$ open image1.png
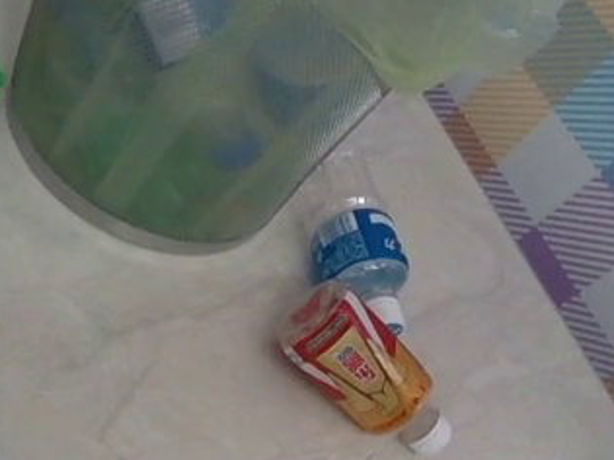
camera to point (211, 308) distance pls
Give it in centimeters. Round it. ~51 cm.
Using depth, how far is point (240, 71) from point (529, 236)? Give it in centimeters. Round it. ~54 cm.
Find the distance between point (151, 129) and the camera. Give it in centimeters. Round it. ~44 cm.
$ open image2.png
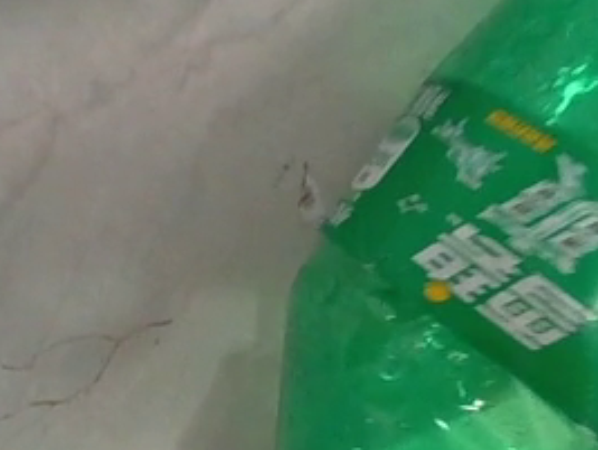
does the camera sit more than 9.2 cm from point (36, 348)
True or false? True.
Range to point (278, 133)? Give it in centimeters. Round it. ~18 cm.
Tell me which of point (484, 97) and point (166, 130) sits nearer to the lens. Point (484, 97).
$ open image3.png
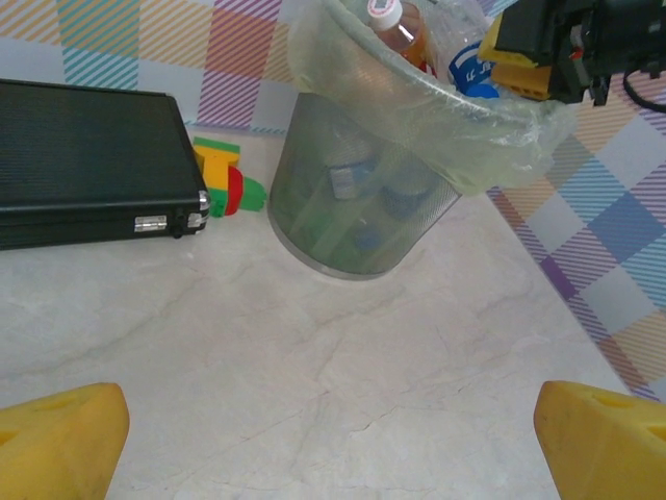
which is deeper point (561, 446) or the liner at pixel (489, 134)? The liner at pixel (489, 134).
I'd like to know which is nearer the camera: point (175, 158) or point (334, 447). Point (334, 447).
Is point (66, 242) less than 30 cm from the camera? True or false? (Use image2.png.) True.
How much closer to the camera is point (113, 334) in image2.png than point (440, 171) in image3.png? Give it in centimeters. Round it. 21 cm.
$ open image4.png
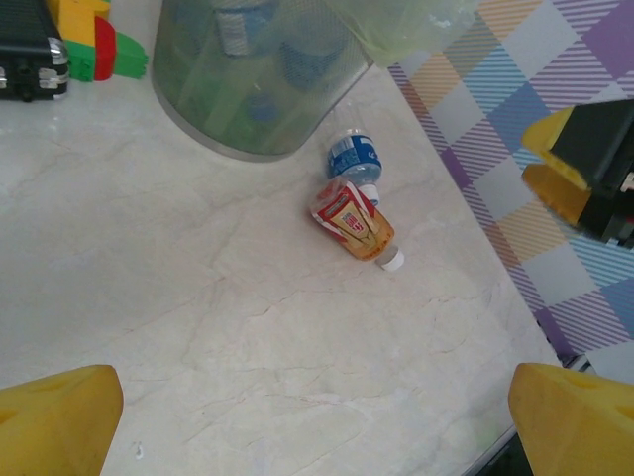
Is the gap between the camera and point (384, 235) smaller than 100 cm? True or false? True.
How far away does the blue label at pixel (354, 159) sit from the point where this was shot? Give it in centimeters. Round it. ~49 cm.
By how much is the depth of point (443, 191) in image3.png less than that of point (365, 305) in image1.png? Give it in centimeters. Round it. 7 cm.
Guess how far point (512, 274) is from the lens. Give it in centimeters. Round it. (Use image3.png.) ~69 cm.
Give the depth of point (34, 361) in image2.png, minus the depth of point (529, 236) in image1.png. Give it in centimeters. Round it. -69 cm.
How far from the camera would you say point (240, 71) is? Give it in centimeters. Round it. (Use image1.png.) ~40 cm.
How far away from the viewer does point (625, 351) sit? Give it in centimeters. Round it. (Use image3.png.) ~68 cm.
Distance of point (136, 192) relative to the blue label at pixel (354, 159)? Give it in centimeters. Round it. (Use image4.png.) ~26 cm.
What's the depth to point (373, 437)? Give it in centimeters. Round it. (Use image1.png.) ~51 cm.
